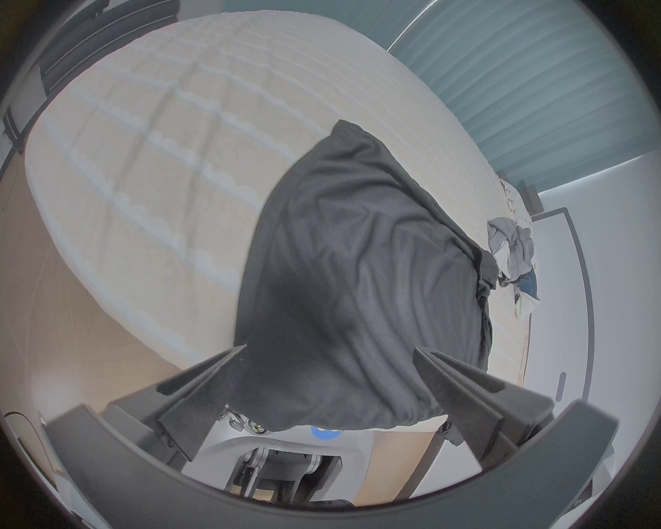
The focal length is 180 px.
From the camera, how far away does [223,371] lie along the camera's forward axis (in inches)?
2.64

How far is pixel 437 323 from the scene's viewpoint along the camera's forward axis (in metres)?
0.250

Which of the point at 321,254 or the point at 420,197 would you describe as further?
the point at 420,197

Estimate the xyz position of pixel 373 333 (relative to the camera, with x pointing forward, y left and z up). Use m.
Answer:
(0.190, -0.049, -0.077)

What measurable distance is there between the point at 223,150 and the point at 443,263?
358 millimetres

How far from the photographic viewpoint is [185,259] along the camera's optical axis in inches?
4.99

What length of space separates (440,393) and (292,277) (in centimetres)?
13.7

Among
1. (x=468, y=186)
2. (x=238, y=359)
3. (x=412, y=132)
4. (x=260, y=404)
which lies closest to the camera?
(x=238, y=359)

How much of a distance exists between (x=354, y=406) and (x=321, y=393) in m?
0.050

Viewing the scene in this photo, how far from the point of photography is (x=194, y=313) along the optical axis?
0.403 ft

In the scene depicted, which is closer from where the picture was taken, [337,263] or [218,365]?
[218,365]

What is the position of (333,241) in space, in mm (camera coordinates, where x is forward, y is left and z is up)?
(186, -4, 24)

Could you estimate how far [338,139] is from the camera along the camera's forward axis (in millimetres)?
219

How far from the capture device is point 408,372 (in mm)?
204

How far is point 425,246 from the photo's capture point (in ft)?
0.855

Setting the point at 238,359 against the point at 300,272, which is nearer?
the point at 238,359

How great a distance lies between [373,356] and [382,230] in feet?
0.499

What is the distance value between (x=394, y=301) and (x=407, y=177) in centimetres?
20.4

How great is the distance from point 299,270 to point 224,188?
11.0 centimetres

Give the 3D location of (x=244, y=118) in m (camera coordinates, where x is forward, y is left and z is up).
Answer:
(0.169, 0.106, 0.181)

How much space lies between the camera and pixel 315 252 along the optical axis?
175 millimetres

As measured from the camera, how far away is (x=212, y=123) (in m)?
0.150

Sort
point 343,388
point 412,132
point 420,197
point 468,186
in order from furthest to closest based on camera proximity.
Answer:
point 468,186 → point 412,132 → point 420,197 → point 343,388
